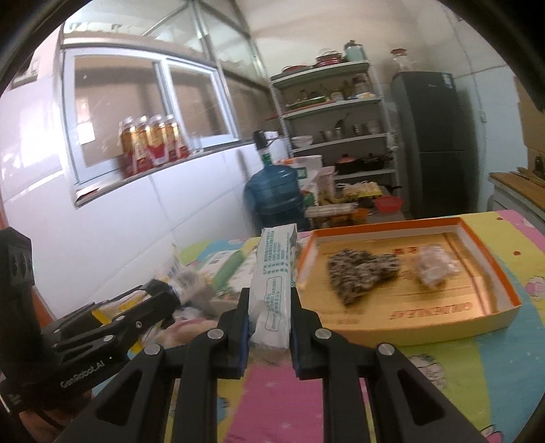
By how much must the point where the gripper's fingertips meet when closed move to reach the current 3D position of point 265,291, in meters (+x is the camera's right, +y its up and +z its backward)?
(-0.003, 0.011, 0.033)

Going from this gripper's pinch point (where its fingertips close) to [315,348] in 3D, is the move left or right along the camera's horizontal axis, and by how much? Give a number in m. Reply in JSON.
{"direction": "right", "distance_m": 0.017}

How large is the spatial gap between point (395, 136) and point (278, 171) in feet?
4.315

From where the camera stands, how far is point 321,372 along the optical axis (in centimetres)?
6.6

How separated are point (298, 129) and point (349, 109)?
615mm

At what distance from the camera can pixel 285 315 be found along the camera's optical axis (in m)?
0.086

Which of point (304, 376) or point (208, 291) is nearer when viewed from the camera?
point (304, 376)

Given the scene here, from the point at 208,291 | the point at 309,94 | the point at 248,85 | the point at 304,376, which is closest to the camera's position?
the point at 304,376

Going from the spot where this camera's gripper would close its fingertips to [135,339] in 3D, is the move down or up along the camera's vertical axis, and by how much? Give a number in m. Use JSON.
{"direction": "down", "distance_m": 0.031}

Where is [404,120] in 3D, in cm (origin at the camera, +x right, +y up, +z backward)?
(127.2, 111.2, -144.3)

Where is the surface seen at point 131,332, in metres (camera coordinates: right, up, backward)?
(-0.091, -0.062, -0.105)

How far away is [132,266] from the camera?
46.3cm

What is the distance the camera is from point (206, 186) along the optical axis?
31.19 inches

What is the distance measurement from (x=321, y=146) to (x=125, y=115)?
1.693 m

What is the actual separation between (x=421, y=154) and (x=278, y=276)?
6.320ft

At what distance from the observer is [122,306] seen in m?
0.146

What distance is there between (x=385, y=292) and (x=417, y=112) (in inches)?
71.08

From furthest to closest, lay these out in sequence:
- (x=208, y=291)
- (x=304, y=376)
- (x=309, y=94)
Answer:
(x=309, y=94) > (x=208, y=291) > (x=304, y=376)

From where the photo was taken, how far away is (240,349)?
7.4 cm

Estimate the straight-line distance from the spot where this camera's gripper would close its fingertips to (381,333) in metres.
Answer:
0.120

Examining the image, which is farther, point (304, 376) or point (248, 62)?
point (248, 62)

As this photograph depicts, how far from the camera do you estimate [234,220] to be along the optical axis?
953 millimetres

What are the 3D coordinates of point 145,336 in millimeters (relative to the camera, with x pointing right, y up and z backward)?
(-95, -75, -124)

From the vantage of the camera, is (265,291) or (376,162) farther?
(376,162)

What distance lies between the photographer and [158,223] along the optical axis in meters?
0.563

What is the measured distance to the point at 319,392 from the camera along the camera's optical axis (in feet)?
0.507

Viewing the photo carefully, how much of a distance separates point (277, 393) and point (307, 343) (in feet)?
0.474
